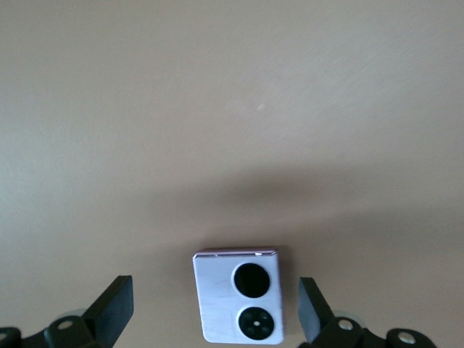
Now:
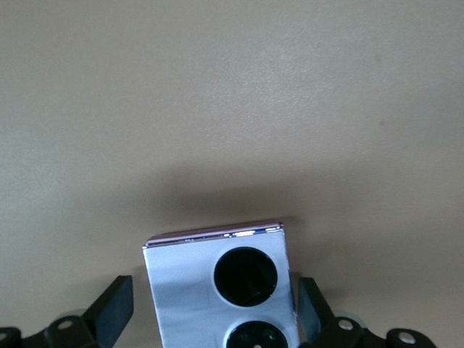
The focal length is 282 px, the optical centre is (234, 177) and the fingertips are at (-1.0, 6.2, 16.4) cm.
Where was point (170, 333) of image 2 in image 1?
[205, 308]
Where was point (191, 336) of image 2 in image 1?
[218, 312]
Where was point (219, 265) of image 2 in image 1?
[237, 272]
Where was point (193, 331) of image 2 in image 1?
[219, 309]
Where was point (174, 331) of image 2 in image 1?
[208, 308]
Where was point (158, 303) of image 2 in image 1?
[199, 290]
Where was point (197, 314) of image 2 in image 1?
[222, 299]
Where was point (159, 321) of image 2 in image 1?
[199, 301]
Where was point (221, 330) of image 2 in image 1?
[235, 310]
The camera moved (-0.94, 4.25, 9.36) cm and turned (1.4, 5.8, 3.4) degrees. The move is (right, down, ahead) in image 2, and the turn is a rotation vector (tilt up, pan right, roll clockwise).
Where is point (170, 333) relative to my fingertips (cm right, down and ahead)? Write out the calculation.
Match in image 1: (205, 308)
Lens distortion: small
Without the rotation = (205, 308) rotated by (-1.4, -5.8, -3.4) degrees = (184, 321)
Disparity in x = 184 - 170 = 14 px
Pixels from centre = 184 - 234 = -50 px
Depth = (focal length · move right - pixels from centre · move ahead) / disparity = (282 · (-0.94) - (-50) · 9.36) / 14 = (-265.08 - (-468)) / 14 = 202.92 / 14 = 14.5 cm
Right of the camera = (x - centre x) · depth / focal length = (170 - 234) · 14.5 / 282 = -3.3 cm
Down from the camera = (y - centre y) · depth / focal length = (333 - 177) · 14.5 / 282 = 8.0 cm
From the fingertips = (right, down, depth) - fingertips = (-3.3, 8.0, 14.5) - (-1.0, 6.2, 16.4) = (-2.3, 1.8, -1.9) cm
If I closed now, would that point be between the fingertips? maybe
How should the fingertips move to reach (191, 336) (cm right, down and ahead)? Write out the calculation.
Match in image 1: (218, 312)
Lens distortion: small
Without the rotation = (218, 312) rotated by (-1.4, -5.8, -3.4) degrees = (197, 324)
Disparity in y = 324 - 336 = -12 px
Pixels from centre = 324 - 177 = 147 px
Depth = (focal length · move down - pixels from centre · move ahead) / disparity = (282 · 4.25 - 147 · 9.36) / (-12) = (1198.5 - 1375.92) / (-12) = -177.42 / (-12) = 14.8 cm
Right of the camera = (x - centre x) · depth / focal length = (191 - 234) · 14.8 / 282 = -2.3 cm
Down from the camera = (y - centre y) · depth / focal length = (336 - 177) · 14.8 / 282 = 8.3 cm
From the fingertips = (right, down, depth) - fingertips = (-2.3, 8.3, 14.8) - (-1.0, 6.2, 16.4) = (-1.3, 2.1, -1.6) cm
If I closed now, would that point be between the fingertips? no
